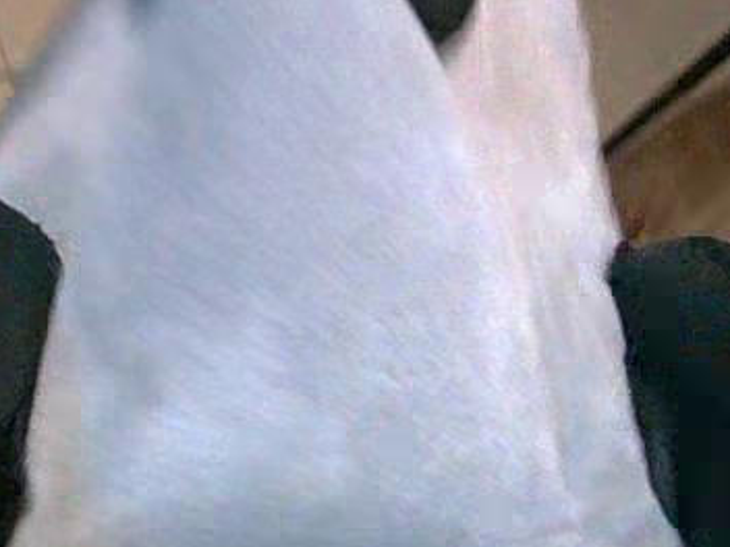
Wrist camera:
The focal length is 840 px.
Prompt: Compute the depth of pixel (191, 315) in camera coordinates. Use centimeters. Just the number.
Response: 7

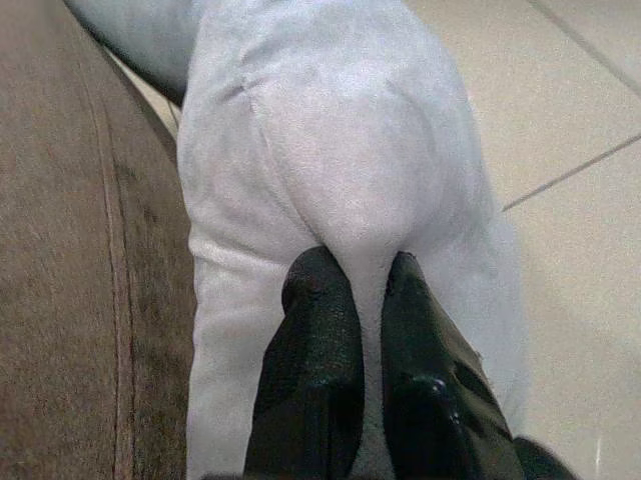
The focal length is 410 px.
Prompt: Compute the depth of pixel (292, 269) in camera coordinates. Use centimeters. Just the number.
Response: 8

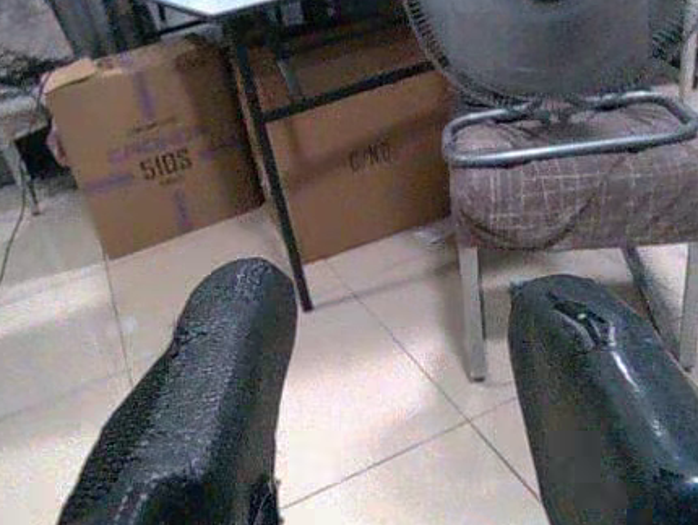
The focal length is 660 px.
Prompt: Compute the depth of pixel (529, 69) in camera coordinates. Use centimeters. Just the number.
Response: 103

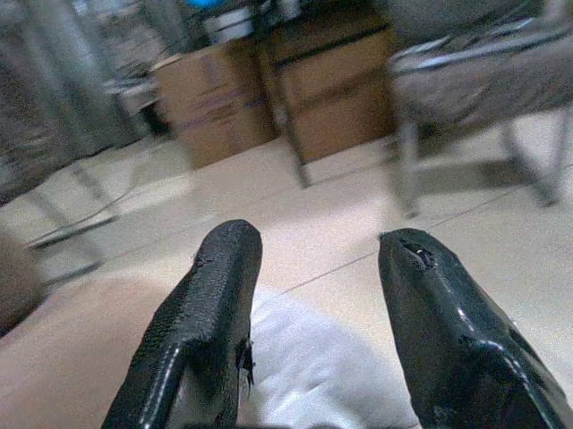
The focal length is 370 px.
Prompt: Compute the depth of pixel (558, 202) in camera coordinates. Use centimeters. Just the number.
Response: 97

